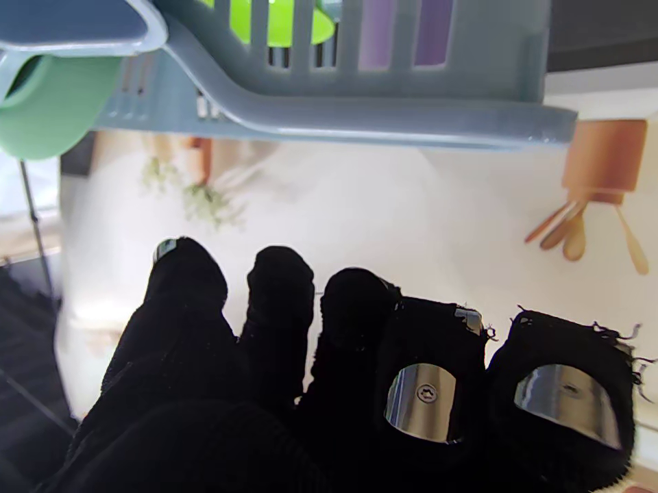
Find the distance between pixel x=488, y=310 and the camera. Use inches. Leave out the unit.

20.3

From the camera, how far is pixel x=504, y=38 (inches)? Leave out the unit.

5.8

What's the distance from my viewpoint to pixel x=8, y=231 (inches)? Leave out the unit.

100.7

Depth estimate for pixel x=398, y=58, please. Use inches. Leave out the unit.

6.1

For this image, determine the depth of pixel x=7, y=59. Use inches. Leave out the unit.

8.4

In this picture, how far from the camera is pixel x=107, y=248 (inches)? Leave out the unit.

39.6

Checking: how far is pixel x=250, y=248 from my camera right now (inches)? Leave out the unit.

31.2

